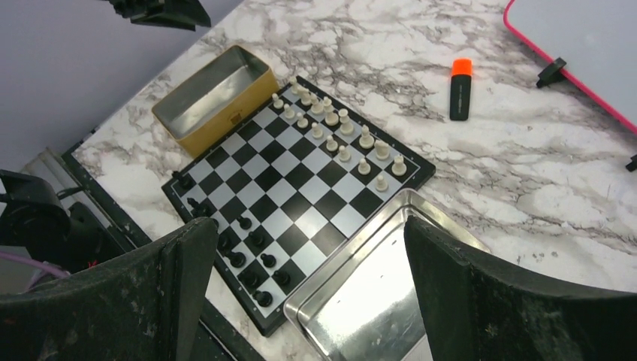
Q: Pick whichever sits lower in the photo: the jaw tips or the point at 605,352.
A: The point at 605,352 is lower in the photo.
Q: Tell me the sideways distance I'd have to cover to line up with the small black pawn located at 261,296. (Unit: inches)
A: Best guess: 2.3 inches left.
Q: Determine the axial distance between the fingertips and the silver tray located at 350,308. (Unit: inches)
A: Around 1.6 inches to go.
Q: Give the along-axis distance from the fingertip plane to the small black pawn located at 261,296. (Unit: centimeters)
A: It's 5.2 centimeters.
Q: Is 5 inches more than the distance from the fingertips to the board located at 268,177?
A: Nope
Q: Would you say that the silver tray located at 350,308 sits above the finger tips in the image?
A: Nope.
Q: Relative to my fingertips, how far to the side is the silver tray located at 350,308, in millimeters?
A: Should be 38 millimeters right.
